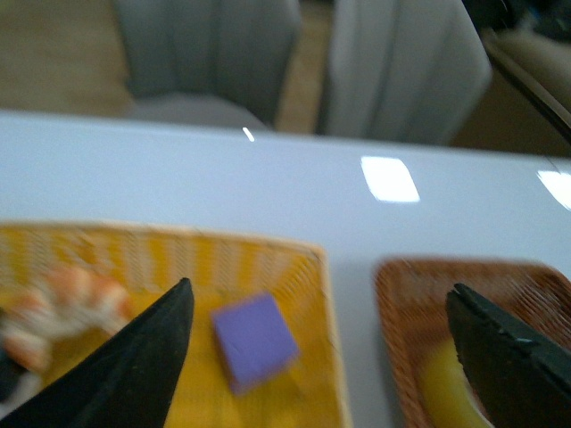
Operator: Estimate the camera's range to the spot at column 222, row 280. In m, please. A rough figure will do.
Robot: 0.36 m
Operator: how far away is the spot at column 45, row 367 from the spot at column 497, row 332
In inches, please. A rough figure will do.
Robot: 13 in
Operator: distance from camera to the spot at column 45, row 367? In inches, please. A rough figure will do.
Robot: 12 in
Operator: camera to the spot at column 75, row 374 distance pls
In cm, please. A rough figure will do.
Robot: 6 cm
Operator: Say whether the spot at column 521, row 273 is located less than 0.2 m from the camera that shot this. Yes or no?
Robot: no
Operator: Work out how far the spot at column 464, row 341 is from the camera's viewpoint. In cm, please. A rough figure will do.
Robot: 9 cm
